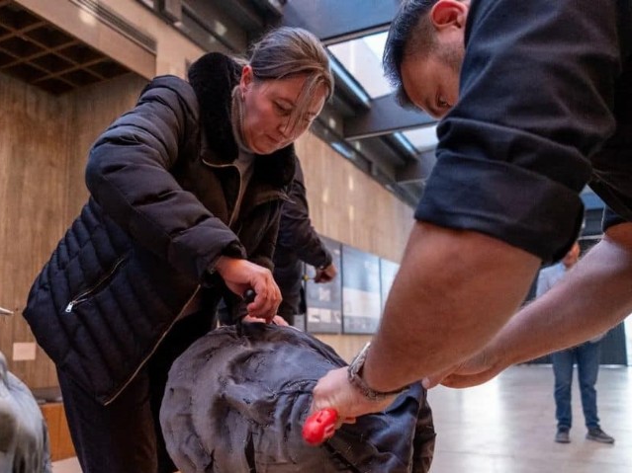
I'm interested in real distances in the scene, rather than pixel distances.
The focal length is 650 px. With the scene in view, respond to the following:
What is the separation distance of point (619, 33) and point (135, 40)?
4.51 m

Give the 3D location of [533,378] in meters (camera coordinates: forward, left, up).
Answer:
(10.35, -3.50, -2.29)

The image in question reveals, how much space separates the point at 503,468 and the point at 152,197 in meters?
2.62

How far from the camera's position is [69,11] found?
160 inches

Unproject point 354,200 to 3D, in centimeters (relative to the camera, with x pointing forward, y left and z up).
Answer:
(949, -57, 52)

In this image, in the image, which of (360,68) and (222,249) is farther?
(360,68)

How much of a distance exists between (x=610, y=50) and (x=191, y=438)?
845mm

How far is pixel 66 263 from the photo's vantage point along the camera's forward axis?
1518 millimetres

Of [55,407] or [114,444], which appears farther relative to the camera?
[55,407]

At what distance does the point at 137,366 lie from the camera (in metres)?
1.39

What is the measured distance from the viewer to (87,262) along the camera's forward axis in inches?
58.1

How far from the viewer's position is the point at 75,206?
486cm

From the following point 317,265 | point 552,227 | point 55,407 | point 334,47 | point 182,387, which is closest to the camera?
point 552,227

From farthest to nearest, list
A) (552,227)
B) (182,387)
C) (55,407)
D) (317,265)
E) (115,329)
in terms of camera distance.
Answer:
1. (55,407)
2. (317,265)
3. (115,329)
4. (182,387)
5. (552,227)

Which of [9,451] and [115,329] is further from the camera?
[115,329]

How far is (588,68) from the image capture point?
1.93 feet

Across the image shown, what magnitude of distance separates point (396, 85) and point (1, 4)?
11.5ft

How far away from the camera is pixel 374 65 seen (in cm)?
816

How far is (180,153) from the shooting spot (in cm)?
149

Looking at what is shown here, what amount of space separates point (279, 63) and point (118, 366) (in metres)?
0.78

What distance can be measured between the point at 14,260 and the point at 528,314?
410cm

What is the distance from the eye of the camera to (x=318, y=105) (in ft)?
5.24

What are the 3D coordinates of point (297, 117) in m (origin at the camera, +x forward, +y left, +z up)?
(1.56, 0.05, 0.29)
